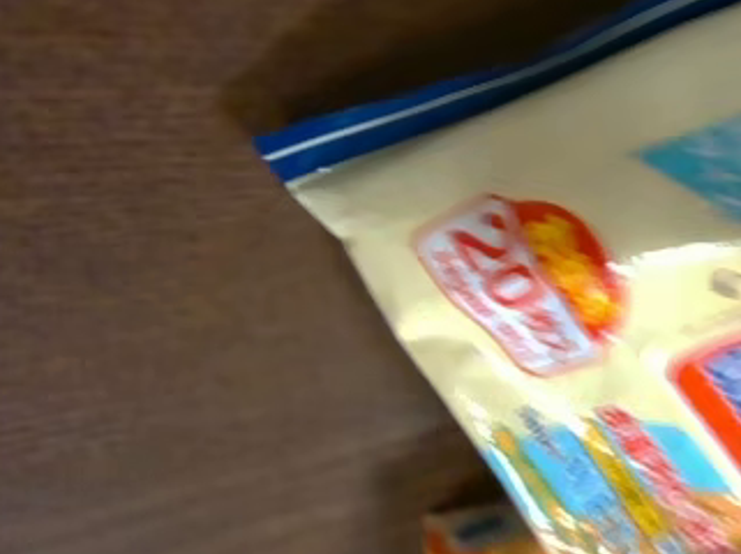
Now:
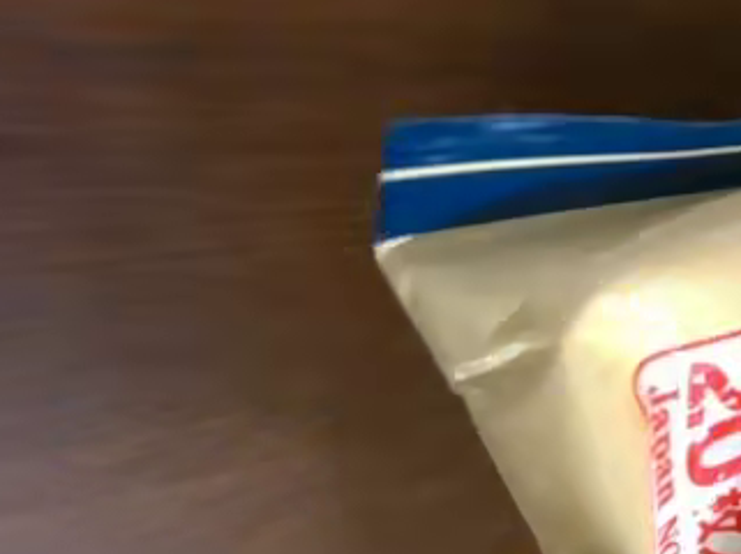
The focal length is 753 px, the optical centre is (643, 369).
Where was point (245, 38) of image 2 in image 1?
out of view
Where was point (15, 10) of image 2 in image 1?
out of view
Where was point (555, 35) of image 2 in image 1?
out of view
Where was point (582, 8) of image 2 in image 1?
out of view
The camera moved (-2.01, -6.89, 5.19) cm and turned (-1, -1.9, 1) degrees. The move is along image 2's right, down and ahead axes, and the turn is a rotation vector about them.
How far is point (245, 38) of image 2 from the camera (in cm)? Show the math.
In image 1: out of view, so can't triangulate
Depth ~ 7.8 cm
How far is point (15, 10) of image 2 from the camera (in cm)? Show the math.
In image 1: out of view, so can't triangulate
Depth ~ 7.0 cm
